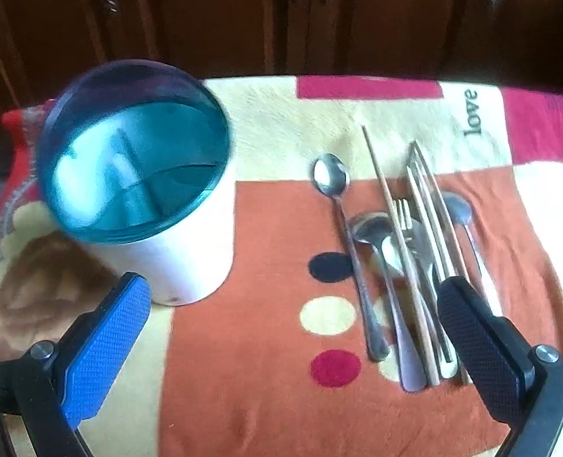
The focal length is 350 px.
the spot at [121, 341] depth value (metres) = 0.09
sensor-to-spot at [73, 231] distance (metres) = 0.16
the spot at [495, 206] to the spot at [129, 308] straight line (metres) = 0.34
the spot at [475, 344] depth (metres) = 0.08
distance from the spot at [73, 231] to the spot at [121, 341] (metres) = 0.09
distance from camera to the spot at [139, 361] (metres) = 0.23
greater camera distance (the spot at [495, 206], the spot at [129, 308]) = spot at [495, 206]
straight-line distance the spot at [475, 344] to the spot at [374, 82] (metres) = 0.31
